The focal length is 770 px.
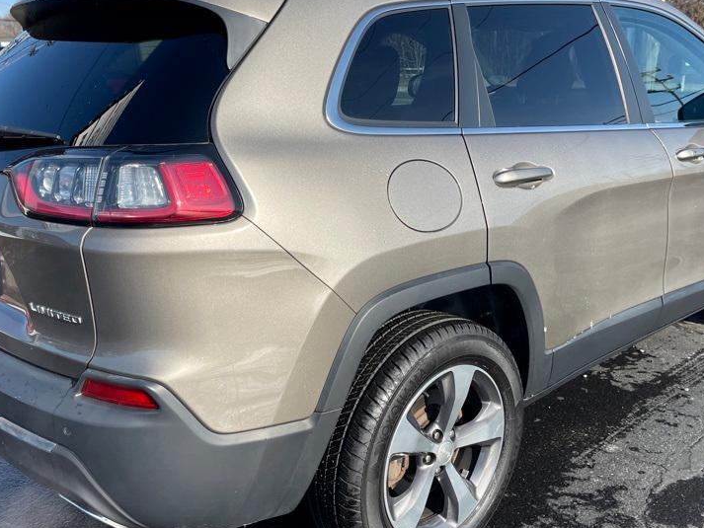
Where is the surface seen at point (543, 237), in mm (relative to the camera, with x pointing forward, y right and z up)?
(2568, 645, 90)

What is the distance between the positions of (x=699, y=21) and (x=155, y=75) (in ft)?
110

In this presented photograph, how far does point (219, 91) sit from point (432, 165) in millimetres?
663

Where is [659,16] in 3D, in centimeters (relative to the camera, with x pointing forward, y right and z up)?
(343, 139, 112)

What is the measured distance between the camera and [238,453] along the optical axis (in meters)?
1.94

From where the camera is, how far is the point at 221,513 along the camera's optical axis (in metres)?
2.02

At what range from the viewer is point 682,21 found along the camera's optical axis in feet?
11.7

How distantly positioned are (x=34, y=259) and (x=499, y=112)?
1512 millimetres

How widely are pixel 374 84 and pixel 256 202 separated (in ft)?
2.04

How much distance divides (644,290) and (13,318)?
7.77 ft

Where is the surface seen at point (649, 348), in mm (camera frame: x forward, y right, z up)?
(4273, 1668, -476)

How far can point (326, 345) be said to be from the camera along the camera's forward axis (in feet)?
6.60

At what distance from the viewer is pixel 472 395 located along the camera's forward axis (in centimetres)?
258

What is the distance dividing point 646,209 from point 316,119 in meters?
1.60

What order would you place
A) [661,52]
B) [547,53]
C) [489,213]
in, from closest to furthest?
[489,213] < [547,53] < [661,52]

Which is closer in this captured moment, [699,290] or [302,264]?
[302,264]

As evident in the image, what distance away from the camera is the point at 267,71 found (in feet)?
6.62

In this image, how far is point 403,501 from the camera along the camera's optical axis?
239 centimetres

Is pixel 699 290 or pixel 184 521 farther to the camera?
pixel 699 290

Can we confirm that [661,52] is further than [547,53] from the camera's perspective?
Yes

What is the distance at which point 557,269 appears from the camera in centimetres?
266

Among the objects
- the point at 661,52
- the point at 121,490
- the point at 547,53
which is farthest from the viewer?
the point at 661,52

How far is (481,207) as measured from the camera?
2.35 m
